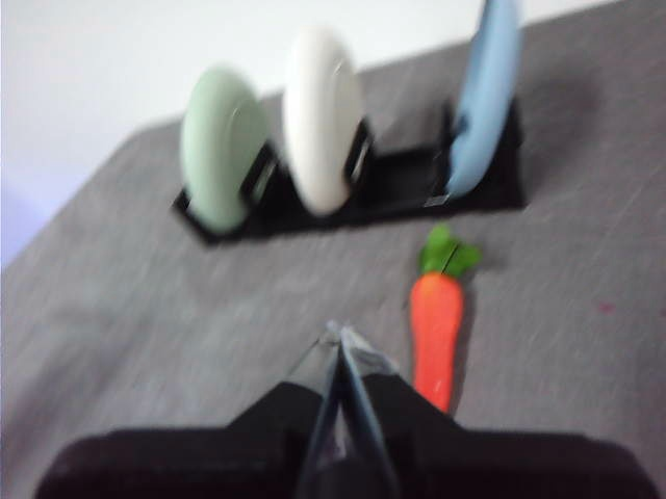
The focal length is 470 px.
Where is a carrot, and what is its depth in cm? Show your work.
Location: (435, 298)
Endpoints: (410, 311), (460, 322)
Size in the image = √((460 - 410)² + (322 - 311)²) = 51 px
True size ≈ 4.0 cm
Distance = focal length · true size / size in the image = 470 · 4.0 / 51 = 36.9 cm
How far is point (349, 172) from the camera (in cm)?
49.6
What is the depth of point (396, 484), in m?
0.07
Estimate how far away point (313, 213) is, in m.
0.55
